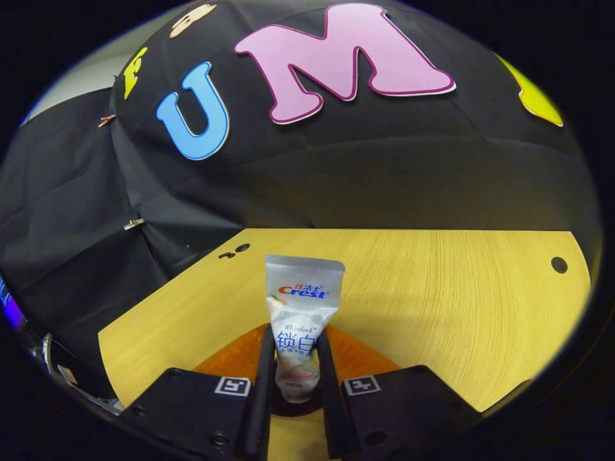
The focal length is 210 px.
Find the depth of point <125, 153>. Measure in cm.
About 60.0 cm
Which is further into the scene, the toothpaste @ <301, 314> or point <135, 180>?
Point <135, 180>
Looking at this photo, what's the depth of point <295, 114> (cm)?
About 35.1 cm
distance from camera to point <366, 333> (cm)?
About 23.7 cm
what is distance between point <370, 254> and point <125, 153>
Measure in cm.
About 107.9 cm
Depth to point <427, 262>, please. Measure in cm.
About 32.6 cm
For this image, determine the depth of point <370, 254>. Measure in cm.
About 41.0 cm
